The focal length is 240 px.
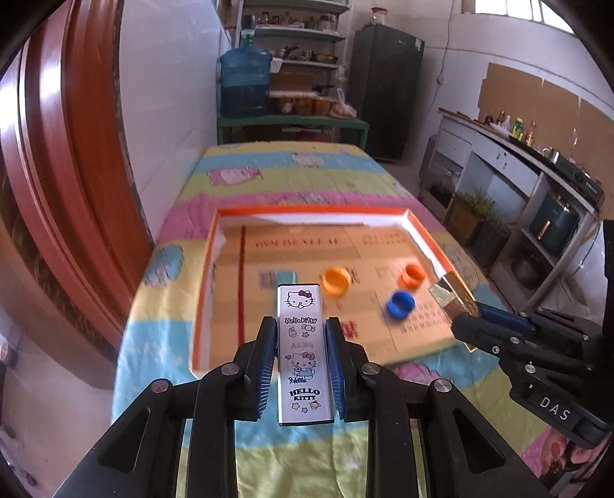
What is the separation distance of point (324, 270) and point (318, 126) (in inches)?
84.94

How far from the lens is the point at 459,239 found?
50.42 inches

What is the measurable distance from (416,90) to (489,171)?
1309 millimetres

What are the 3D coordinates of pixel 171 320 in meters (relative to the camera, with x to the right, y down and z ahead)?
(-0.136, 0.060, 0.213)

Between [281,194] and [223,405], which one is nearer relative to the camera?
[223,405]

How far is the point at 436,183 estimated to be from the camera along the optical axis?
1.50 meters

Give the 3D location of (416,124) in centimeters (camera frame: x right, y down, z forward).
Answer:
(120.4, -147.1, 199.2)

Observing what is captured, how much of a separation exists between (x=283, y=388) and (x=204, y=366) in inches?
4.38

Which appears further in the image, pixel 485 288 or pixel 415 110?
pixel 415 110

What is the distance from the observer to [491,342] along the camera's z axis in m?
0.10

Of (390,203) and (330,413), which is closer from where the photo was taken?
(330,413)

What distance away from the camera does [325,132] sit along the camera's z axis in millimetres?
2100

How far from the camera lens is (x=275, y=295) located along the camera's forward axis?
0.25m

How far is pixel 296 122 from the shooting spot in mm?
1069

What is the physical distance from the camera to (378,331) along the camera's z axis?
227mm

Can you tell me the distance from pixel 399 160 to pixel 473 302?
8.725 ft

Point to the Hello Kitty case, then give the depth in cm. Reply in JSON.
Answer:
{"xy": [303, 345], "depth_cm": 11.4}

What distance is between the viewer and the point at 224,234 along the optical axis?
0.32m
